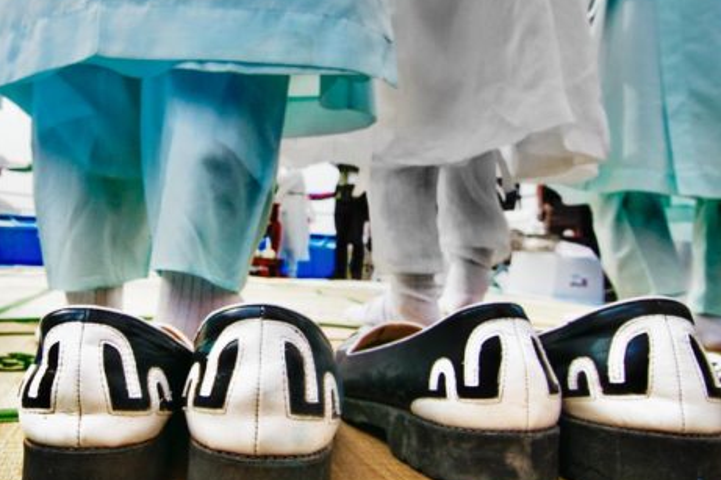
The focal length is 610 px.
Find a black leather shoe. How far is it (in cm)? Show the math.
Pixel: (460, 399)
Endpoints: (341, 346), (555, 441)
Apparent span = √((555 − 341)² + (441 − 346)²) = 234 px
Actual span ≈ 12.8 cm
Distance from the camera = focal length × actual span ÷ apparent span = 610 × 12.8 ÷ 234 = 33.4 cm
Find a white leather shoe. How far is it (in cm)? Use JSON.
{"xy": [260, 418], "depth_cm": 27.4}
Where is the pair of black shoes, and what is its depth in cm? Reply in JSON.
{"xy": [548, 402], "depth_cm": 31.8}
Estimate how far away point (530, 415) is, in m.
0.32
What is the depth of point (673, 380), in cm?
31.5
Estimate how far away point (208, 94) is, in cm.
37.1
